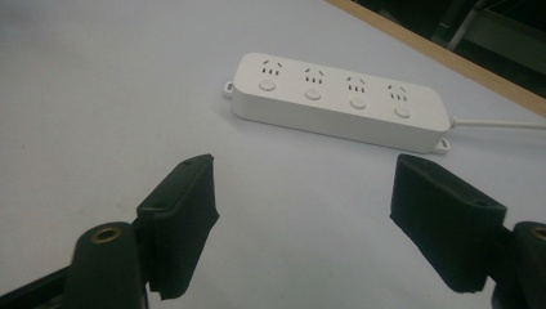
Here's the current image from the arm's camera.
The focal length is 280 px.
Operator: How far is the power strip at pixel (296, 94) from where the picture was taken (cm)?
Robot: about 24.6 centimeters
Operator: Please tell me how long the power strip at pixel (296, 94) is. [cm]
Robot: about 19.9 centimeters
